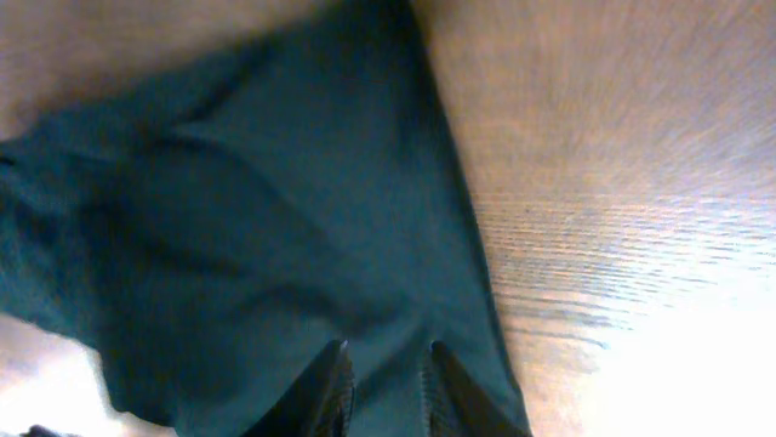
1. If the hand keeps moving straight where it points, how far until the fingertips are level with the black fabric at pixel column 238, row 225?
6.3 inches.
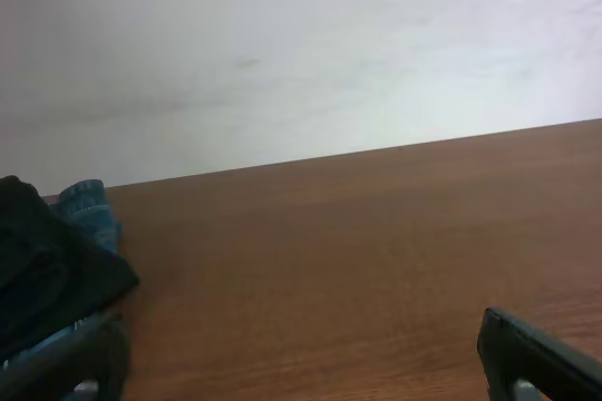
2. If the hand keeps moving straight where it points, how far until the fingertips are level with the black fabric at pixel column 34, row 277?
5.8 inches.
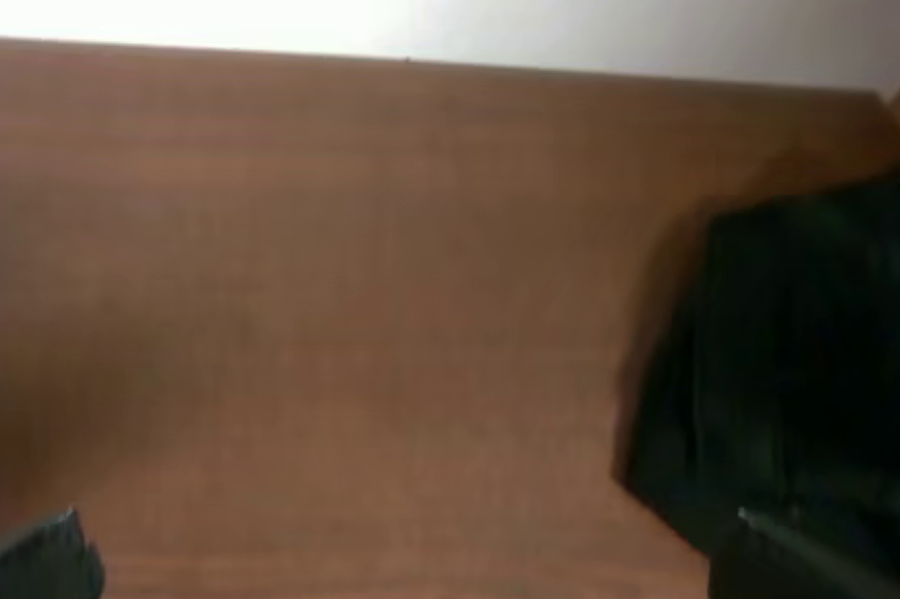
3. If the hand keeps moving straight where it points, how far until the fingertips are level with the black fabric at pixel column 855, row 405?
7.6 inches.
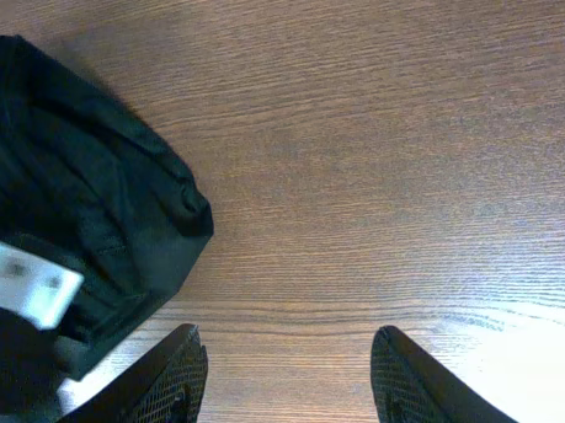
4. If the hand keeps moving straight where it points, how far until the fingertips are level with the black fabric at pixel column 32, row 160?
8.0 inches.
